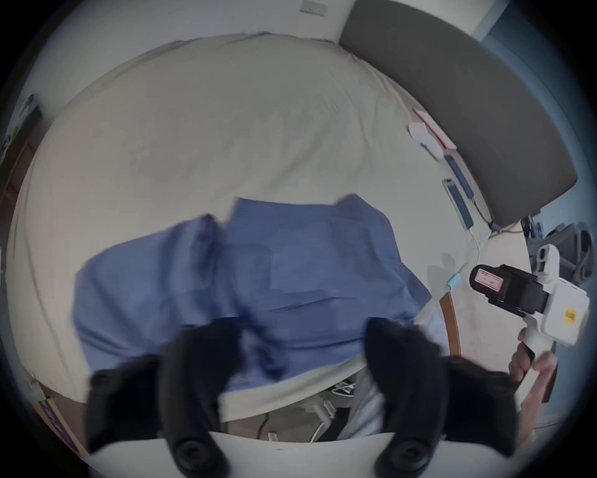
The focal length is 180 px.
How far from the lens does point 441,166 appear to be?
45.6 centimetres

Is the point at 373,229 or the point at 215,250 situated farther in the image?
the point at 373,229

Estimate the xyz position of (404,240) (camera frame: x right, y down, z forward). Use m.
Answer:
(0.189, 0.001, 0.279)

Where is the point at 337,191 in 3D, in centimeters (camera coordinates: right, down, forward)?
(6.4, -7.9, 28.0)

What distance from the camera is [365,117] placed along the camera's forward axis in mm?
422

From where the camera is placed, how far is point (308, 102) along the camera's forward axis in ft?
1.241

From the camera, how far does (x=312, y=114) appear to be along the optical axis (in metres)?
0.357

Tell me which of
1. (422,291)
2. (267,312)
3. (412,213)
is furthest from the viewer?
(412,213)

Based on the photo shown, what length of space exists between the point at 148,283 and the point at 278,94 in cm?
50.0

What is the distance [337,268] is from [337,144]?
26.2 centimetres

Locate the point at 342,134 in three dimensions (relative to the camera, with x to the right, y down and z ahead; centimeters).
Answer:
(10.0, -24.0, 35.0)

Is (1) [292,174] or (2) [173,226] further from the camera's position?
(1) [292,174]

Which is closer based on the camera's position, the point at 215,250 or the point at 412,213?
the point at 215,250

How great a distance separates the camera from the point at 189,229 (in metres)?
0.194

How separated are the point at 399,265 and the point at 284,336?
0.202 metres

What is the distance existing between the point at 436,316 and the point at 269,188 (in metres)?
0.362

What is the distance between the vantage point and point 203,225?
0.657ft

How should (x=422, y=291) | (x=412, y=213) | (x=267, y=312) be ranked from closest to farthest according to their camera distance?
(x=267, y=312)
(x=422, y=291)
(x=412, y=213)

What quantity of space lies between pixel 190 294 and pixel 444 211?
554mm

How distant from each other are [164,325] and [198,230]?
12.5 cm

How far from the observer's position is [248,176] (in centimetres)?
25.2

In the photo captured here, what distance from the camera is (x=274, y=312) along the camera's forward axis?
19.0 cm

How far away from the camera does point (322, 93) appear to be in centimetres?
42.2
